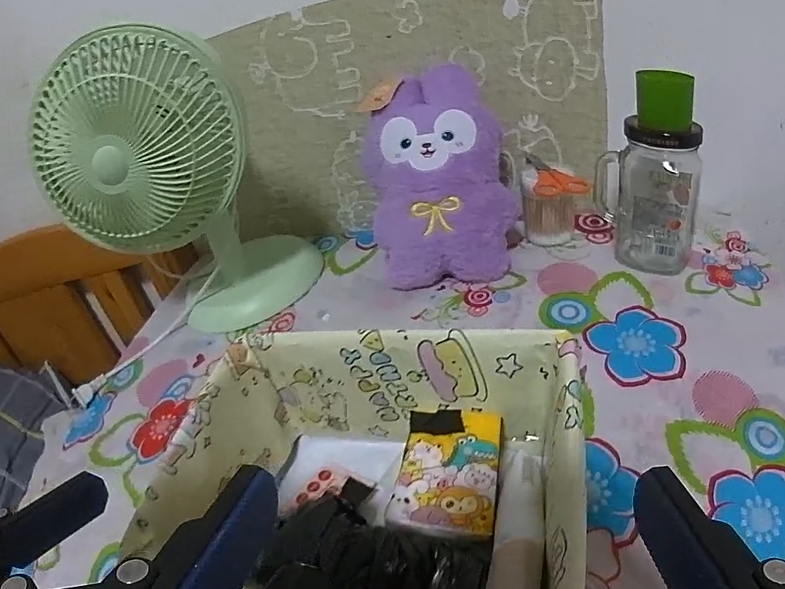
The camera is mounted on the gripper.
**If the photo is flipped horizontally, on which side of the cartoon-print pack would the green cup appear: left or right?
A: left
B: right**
A

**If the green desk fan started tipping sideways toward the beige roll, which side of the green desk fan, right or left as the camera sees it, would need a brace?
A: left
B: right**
B

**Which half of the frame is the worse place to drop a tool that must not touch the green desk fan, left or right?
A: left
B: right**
A

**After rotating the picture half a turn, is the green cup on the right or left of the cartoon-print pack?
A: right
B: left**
B

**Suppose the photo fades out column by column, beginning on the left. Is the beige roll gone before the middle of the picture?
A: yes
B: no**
B

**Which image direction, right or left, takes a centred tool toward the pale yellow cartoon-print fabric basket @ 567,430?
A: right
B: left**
A

